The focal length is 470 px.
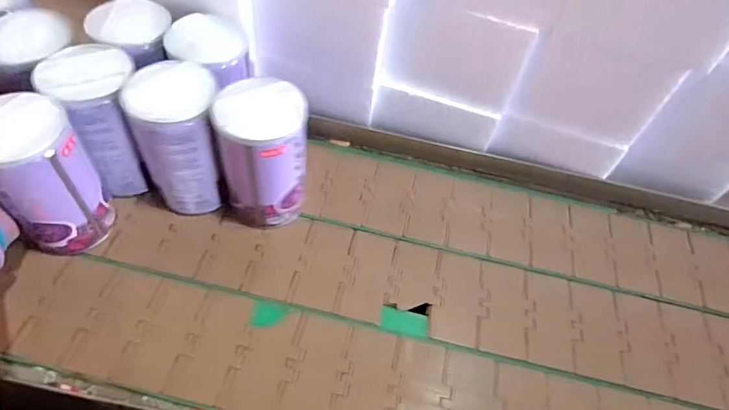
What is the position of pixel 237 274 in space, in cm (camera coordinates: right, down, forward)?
(-10.2, 5.6, 37.9)

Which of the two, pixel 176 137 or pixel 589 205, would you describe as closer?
pixel 176 137

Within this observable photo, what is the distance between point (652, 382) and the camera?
361 millimetres

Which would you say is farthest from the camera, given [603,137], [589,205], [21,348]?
[589,205]

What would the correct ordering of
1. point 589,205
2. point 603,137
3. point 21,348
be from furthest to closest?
point 589,205 → point 603,137 → point 21,348

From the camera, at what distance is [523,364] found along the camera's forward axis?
35.7 centimetres

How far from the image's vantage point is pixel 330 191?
0.440m

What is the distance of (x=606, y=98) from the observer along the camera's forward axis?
385 millimetres

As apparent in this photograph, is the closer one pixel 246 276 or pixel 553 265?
pixel 246 276

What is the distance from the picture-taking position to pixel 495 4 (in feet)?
1.150

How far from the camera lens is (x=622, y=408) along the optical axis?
343mm

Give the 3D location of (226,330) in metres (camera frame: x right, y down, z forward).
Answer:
(-0.103, 0.093, 0.350)

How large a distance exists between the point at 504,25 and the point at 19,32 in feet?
1.212

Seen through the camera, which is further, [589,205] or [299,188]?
[589,205]

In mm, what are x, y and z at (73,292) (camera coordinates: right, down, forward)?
(-218, 66, 353)

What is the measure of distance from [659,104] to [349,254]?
27.8 centimetres

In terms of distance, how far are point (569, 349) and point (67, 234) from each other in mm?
396

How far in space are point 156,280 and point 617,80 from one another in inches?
15.48

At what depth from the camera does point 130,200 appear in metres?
0.404

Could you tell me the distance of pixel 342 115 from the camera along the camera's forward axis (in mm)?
475

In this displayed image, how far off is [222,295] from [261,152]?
0.119 metres

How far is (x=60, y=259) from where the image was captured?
0.368m

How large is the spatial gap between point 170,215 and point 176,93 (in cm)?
11.7
